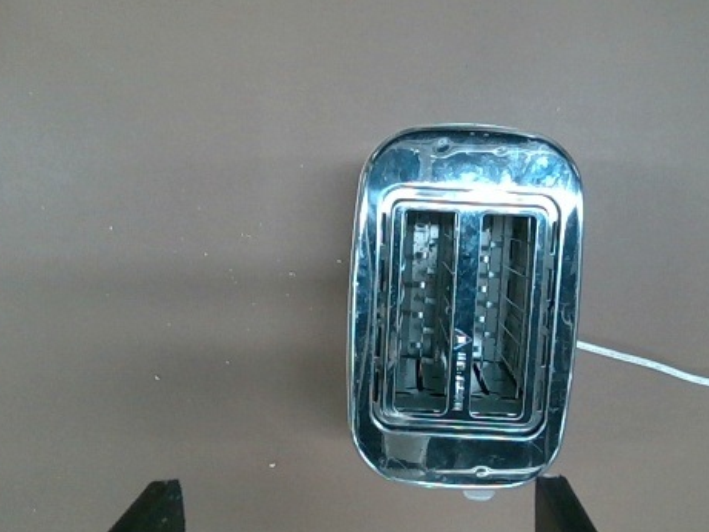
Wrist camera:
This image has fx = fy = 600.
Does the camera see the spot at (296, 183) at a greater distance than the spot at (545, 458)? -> Yep.
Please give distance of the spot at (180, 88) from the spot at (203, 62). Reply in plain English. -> roughly 3.3 centimeters
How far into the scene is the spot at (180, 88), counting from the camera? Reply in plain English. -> Depth: 58.1 centimeters.
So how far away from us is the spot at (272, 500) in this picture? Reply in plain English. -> It's 61.2 centimeters away.
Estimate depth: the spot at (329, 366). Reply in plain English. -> Estimated at 59.3 centimeters.
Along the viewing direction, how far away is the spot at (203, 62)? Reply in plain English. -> Maybe 57.6 centimeters.
